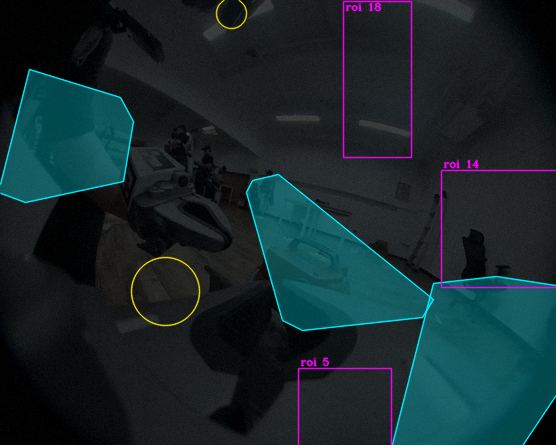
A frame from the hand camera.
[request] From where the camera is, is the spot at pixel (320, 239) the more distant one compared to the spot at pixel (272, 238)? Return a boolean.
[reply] True
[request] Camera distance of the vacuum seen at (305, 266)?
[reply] Roughly 28 cm.
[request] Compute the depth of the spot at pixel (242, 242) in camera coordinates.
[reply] Roughly 150 cm.
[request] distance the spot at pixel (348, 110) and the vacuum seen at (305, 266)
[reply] Roughly 422 cm.
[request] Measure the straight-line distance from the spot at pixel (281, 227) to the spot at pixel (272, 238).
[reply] Roughly 131 cm.
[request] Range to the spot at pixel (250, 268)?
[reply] Roughly 101 cm.
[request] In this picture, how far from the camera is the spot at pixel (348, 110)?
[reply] Roughly 268 cm.
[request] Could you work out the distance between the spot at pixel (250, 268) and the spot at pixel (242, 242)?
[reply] Roughly 54 cm.
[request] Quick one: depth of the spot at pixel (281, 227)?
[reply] Roughly 338 cm.
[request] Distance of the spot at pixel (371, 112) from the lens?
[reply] Roughly 239 cm.
